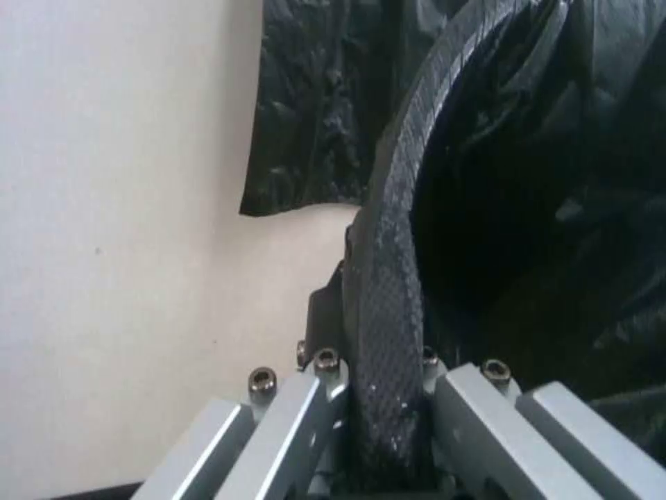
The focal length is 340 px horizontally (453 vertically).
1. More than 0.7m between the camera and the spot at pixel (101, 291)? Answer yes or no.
no
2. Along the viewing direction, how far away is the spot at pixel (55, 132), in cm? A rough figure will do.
31cm
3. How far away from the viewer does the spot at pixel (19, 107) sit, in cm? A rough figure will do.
29cm
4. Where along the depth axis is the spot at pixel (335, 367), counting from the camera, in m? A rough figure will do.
0.10m
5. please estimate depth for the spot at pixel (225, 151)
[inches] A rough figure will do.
15in
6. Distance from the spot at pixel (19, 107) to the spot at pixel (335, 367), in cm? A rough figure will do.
36cm
